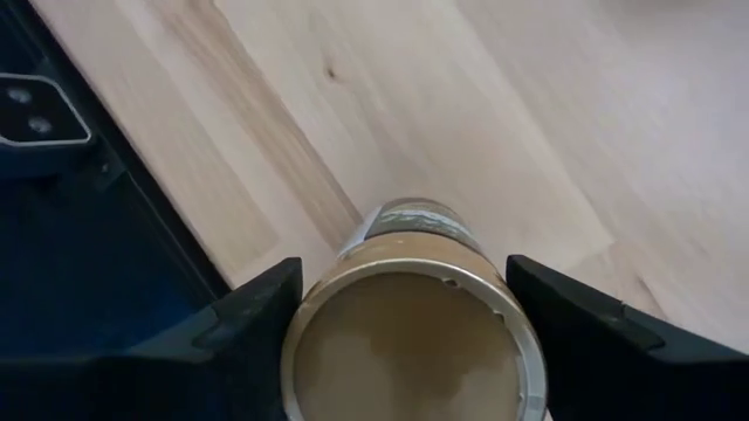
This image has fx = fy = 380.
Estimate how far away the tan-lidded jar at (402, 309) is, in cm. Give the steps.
Physical span ~ 4.4 cm
Edge pixels: (299, 309), (521, 309)
Apparent span = 521 - 299 = 222 px
Depth = focal length * physical span / apparent span = 380 * 4.4 / 222 = 7.5 cm
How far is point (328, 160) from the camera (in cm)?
19.8
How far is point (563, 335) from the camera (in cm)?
8.3
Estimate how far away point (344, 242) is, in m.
0.205
